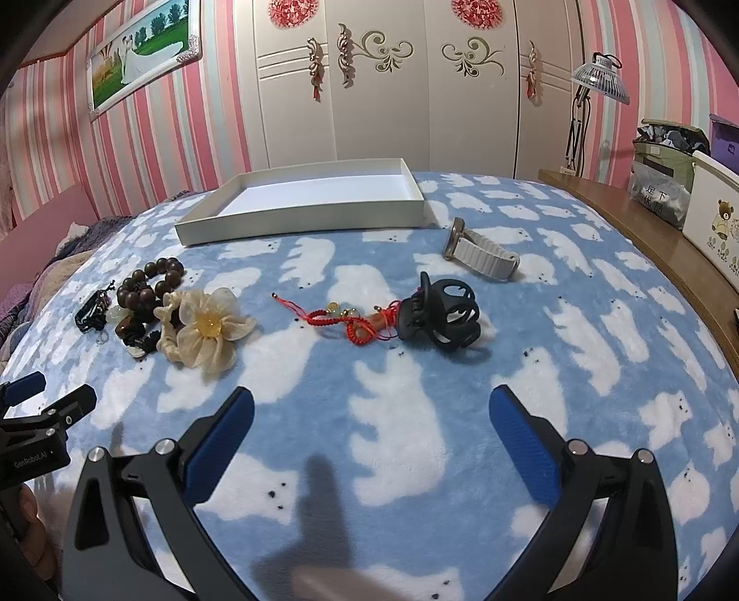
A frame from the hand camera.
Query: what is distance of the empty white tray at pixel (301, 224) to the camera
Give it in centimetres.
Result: 31.8 centimetres.
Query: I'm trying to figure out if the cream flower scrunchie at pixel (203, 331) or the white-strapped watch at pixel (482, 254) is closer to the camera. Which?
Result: The cream flower scrunchie.
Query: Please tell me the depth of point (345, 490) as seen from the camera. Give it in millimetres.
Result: 117 millimetres.
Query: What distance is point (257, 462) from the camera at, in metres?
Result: 0.127 metres.
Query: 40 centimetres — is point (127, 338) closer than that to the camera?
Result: Yes.
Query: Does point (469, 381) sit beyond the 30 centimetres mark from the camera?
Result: No.
